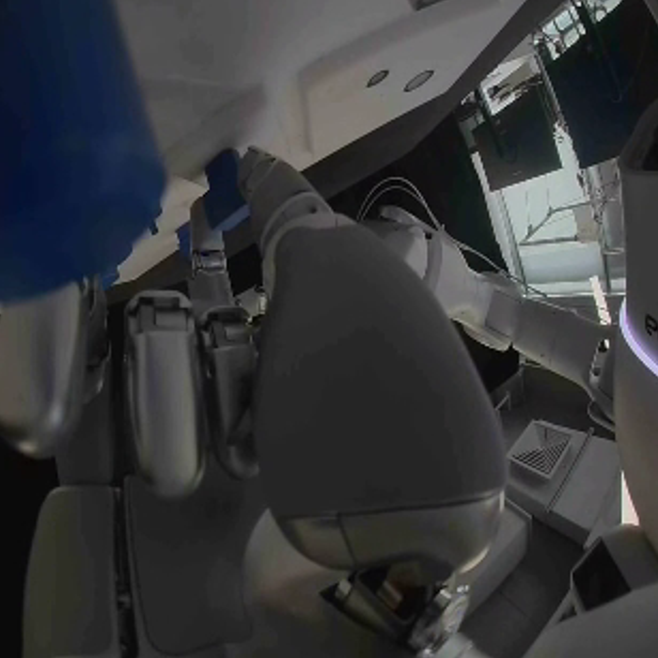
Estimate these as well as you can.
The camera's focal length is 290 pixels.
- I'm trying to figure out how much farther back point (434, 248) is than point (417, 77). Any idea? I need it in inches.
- 10.8 in
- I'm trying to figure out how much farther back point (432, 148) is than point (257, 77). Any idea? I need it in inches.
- 41.7 in
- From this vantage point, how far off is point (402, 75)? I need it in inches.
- 5.5 in
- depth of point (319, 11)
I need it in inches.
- 2.7 in
